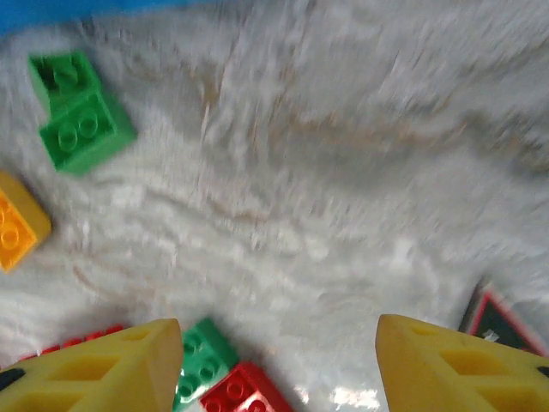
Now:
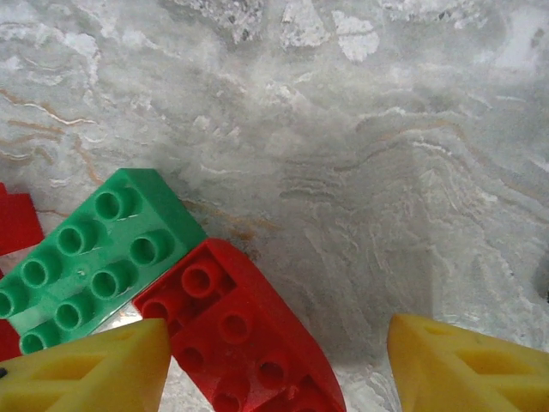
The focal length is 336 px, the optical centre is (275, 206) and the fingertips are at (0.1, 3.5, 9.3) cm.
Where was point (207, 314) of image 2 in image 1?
[239, 407]
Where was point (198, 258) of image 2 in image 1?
[235, 377]
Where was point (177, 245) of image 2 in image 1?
[222, 365]
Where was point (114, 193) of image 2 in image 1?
[191, 341]
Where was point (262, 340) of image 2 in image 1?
out of view
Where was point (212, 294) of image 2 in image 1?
[242, 397]
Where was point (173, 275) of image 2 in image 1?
[221, 386]
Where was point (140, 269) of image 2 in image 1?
[203, 382]
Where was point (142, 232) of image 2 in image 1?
[204, 360]
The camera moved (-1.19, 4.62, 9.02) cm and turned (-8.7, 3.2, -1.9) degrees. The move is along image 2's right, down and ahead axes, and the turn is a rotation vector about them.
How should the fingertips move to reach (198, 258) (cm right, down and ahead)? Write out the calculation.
Match in image 1: (235, 377)
Lens distortion: small
With the camera's turn undone = (235, 377) rotated by (8.7, -3.2, 1.9) degrees = (214, 316)
Disparity in y = 316 - 258 = 58 px
Pixels from centre = 316 - 206 = 110 px
Depth = (focal length * move down - pixels from centre * move ahead) / disparity = (336 * 4.62 - 110 * 9.02) / 58 = (1552.32 - 992.2) / 58 = 560.12 / 58 = 9.7 cm
Right of the camera = (x - centre x) * depth / focal length = (198 - 275) * 9.7 / 336 = -2.2 cm
Down from the camera = (y - centre y) * depth / focal length = (258 - 206) * 9.7 / 336 = 1.5 cm
Offset = (right, down, depth) - fingertips = (-2.2, 1.5, 9.7) - (0.1, 3.5, 9.3) = (-2.3, -2.0, 0.4) cm
Between the fingers? maybe
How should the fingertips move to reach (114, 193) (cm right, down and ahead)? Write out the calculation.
Match in image 1: (191, 341)
Lens distortion: small
With the camera's turn undone = (191, 341) rotated by (8.7, -3.2, 1.9) degrees = (172, 283)
Disparity in y = 283 - 193 = 90 px
Pixels from centre = 283 - 206 = 77 px
Depth = (focal length * move down - pixels from centre * move ahead) / disparity = (336 * 4.62 - 77 * 9.02) / 90 = (1552.32 - 694.54) / 90 = 857.78 / 90 = 9.5 cm
Right of the camera = (x - centre x) * depth / focal length = (114 - 275) * 9.5 / 336 = -4.6 cm
Down from the camera = (y - centre y) * depth / focal length = (193 - 206) * 9.5 / 336 = -0.4 cm
Offset = (right, down, depth) - fingertips = (-4.6, -0.4, 9.5) - (0.1, 3.5, 9.3) = (-4.7, -3.9, 0.2) cm
Between the fingers? no
